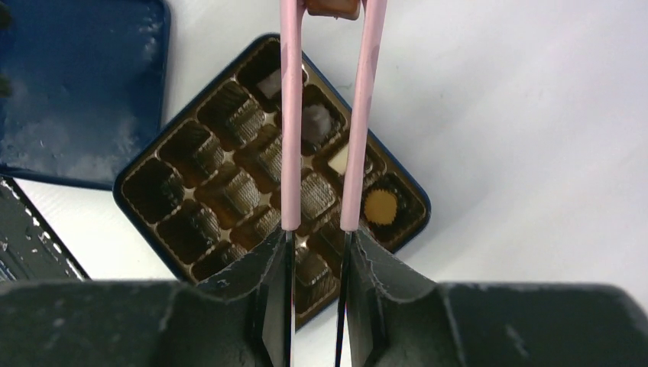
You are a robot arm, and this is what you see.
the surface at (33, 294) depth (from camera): 0.034 m
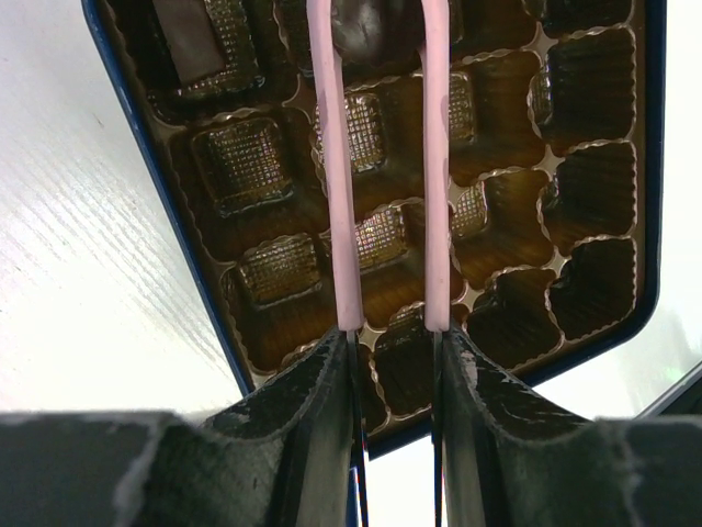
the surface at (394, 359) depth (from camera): 0.223 m
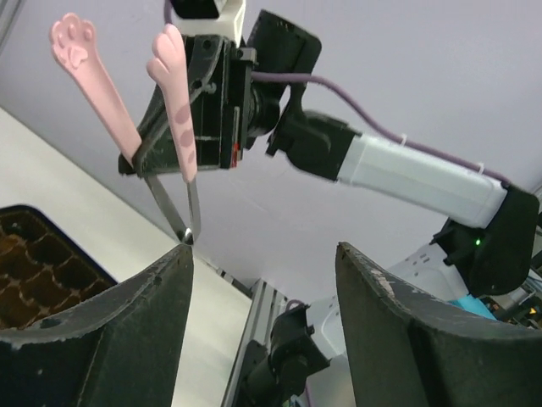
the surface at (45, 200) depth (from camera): 0.568 m
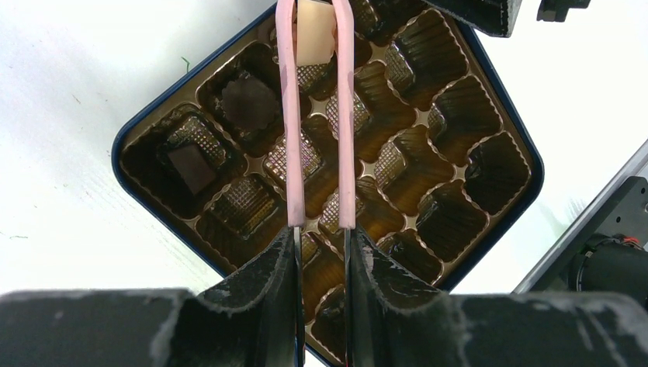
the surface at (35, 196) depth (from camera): 0.179 m
